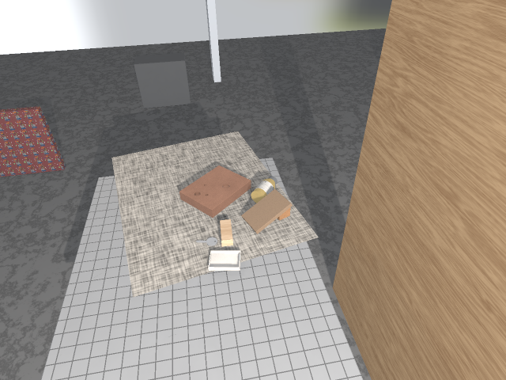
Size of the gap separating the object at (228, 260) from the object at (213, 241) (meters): 0.02 meters
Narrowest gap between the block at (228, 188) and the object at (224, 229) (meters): 0.04 meters
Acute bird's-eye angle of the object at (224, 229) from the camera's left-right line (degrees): 83 deg
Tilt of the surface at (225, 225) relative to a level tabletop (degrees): 0 deg
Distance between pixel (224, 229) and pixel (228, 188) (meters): 0.15 meters
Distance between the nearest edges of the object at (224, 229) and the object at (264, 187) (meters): 0.11 meters
